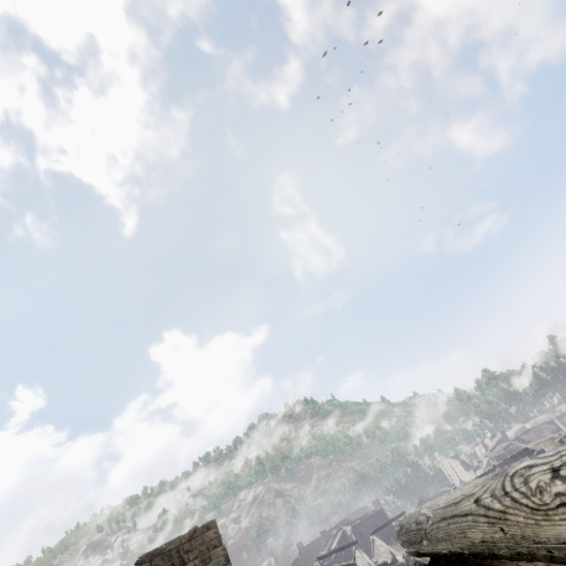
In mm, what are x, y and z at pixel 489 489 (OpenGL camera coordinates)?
(1164, -1181, -2346)

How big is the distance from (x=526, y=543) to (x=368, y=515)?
219 ft

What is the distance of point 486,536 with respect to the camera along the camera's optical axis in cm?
246

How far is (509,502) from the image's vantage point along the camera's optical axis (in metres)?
2.09

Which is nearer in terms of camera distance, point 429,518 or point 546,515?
point 546,515

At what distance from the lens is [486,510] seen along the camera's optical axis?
2.37 metres

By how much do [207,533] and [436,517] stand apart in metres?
20.9

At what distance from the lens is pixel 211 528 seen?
20432 millimetres

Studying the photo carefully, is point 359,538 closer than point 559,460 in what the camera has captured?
No

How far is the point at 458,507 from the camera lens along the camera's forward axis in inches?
110

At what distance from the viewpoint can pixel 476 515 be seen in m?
2.52

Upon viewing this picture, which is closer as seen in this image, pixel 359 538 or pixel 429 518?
pixel 429 518

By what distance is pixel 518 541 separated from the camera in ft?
6.92

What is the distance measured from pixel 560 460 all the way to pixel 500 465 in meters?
49.2

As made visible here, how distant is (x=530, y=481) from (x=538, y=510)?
0.12m

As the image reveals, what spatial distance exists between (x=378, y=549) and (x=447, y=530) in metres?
52.8

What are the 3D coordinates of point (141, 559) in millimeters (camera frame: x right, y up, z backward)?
(-7093, -13708, -19325)

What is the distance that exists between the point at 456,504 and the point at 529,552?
2.49ft

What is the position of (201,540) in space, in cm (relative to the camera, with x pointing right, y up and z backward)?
(-427, -1316, -2008)

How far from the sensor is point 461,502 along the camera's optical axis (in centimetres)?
276

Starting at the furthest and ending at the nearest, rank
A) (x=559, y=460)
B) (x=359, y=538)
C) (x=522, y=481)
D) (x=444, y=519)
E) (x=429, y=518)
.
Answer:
(x=359, y=538) → (x=429, y=518) → (x=444, y=519) → (x=522, y=481) → (x=559, y=460)

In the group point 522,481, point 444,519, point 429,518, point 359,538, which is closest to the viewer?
point 522,481

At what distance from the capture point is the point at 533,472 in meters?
1.91
